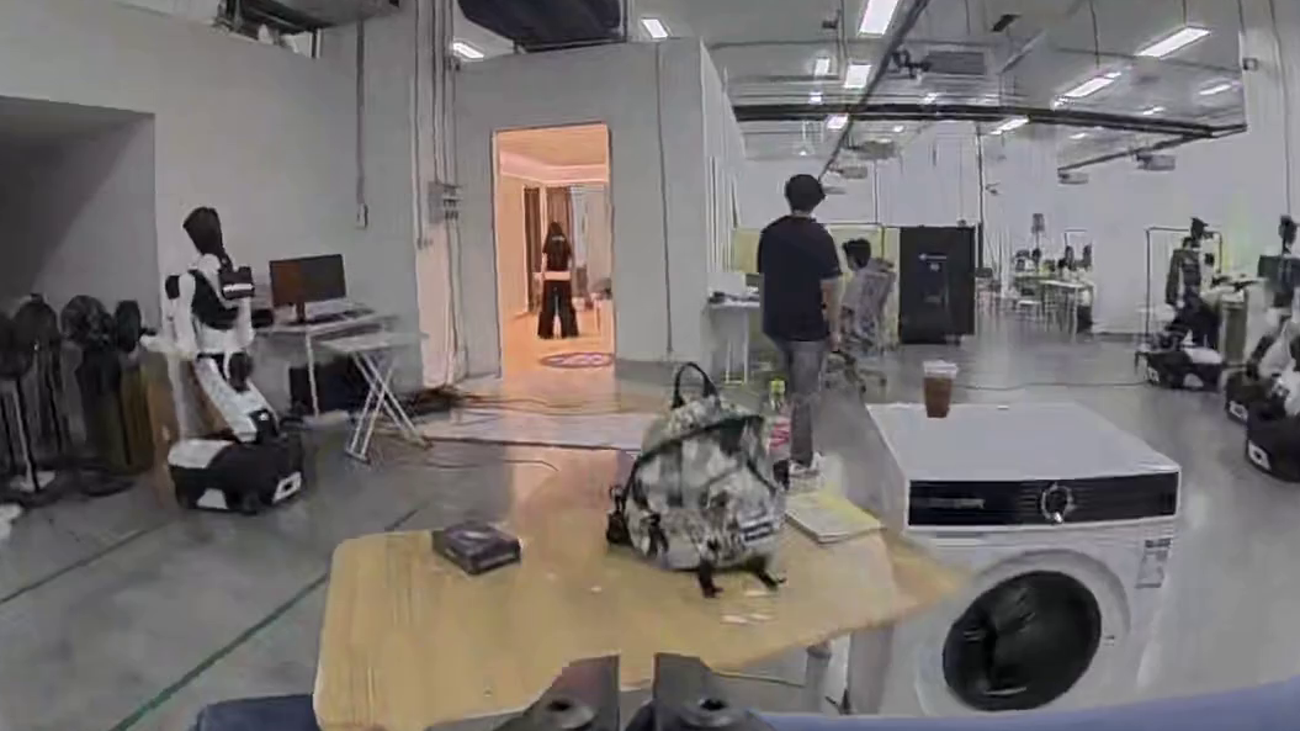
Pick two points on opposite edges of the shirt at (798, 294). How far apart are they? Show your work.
Actual span ≈ 68.2 cm
Edges: (798, 215), (798, 340)
Span in the image = 340 − 215 = 125 px
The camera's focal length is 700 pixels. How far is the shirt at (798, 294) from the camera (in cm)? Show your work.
Depth = focal length × actual span / span in the image = 700 × 68.2 / 125 = 381.9 cm
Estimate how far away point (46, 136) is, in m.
3.786
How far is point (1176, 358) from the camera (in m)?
5.136
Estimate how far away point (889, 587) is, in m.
1.027
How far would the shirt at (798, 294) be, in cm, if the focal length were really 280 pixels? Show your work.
Depth = focal length × actual span / span in the image = 280 × 68.2 / 125 = 152.8 cm
